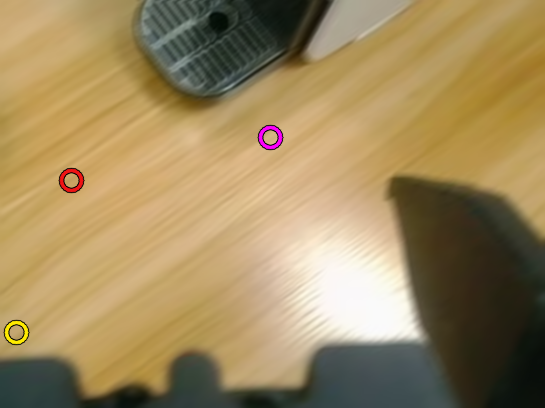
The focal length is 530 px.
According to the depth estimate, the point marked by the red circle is 32.6 cm from the camera.
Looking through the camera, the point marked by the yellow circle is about 29.3 cm away.
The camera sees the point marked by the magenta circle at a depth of 36.9 cm.
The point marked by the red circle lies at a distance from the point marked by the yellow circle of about 10.2 cm.
